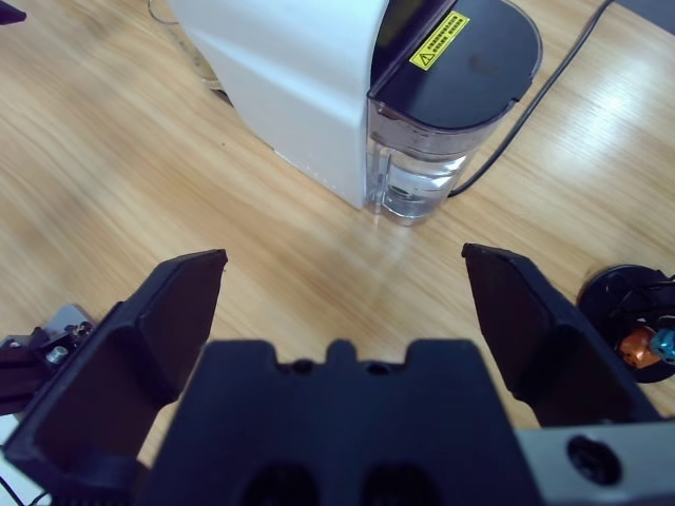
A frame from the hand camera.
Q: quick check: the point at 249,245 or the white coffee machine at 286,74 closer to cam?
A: The white coffee machine at 286,74.
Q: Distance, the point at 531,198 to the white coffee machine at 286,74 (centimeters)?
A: About 27.0 centimeters.
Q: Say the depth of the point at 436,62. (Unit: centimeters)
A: About 17.8 centimeters.
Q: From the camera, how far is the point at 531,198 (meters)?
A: About 0.330 meters.
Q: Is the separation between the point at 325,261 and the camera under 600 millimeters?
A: Yes.
